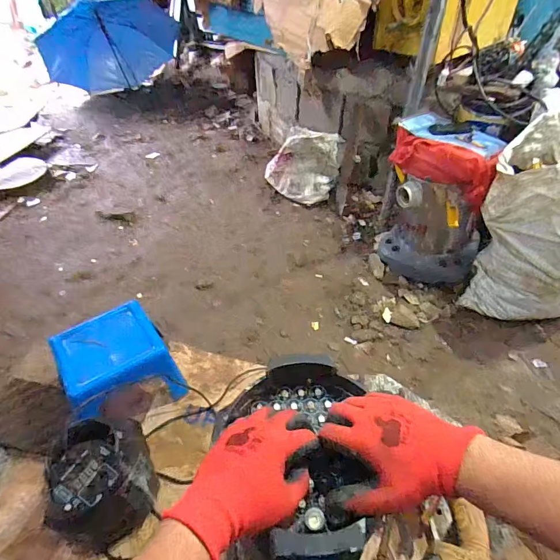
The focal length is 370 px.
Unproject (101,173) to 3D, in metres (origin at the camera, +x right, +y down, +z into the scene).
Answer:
(-0.900, -0.538, 1.887)

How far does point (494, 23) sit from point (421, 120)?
22.20 inches

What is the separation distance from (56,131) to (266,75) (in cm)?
129.9

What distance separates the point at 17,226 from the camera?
162.6 cm

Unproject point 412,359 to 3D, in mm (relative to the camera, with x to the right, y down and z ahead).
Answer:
(421, 253, 1189)

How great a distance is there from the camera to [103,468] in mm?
686

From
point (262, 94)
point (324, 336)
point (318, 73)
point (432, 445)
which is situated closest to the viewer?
point (432, 445)

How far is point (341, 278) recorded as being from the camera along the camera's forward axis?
146.0 centimetres

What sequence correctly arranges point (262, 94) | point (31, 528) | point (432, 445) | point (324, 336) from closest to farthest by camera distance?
point (432, 445) < point (31, 528) < point (324, 336) < point (262, 94)

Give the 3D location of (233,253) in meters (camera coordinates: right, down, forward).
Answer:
(-0.190, -0.108, 1.517)

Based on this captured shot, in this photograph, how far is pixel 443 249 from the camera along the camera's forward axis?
4.699 feet

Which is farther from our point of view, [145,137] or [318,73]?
[145,137]

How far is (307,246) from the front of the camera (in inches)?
61.80

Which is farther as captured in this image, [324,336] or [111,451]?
[324,336]

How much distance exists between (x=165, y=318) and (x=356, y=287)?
2.314 feet

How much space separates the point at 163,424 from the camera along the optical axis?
1.008 meters

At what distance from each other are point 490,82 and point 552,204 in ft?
1.749

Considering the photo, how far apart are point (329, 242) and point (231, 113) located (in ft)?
4.176

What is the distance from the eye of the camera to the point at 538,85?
119.3 cm

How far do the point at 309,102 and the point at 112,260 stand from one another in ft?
3.655

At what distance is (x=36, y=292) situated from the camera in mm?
1339

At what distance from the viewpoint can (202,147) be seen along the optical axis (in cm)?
205.3

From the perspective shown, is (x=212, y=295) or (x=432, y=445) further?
(x=212, y=295)
